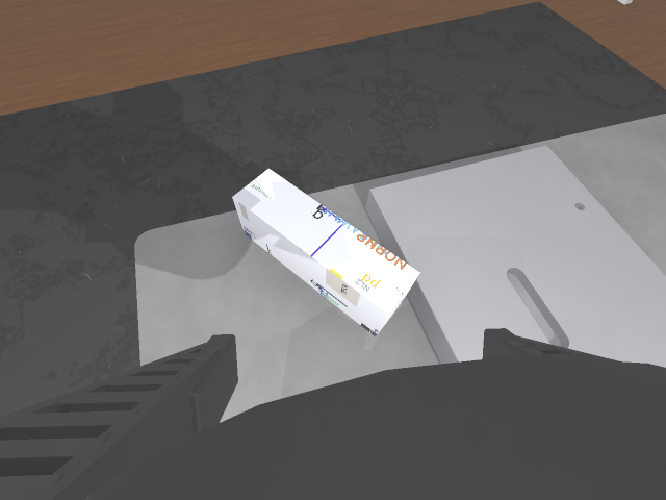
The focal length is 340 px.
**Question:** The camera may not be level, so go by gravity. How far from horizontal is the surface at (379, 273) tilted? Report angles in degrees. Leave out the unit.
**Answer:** 0

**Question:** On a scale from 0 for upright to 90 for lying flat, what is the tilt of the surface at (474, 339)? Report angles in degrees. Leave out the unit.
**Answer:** 90

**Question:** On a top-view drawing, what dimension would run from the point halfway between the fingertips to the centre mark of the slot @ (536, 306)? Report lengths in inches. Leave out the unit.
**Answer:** 6

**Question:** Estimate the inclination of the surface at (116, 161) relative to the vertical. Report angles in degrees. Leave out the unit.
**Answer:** 90

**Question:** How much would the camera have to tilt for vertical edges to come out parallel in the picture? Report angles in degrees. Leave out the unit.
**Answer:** 60

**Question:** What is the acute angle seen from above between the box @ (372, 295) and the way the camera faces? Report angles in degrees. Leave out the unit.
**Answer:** 56

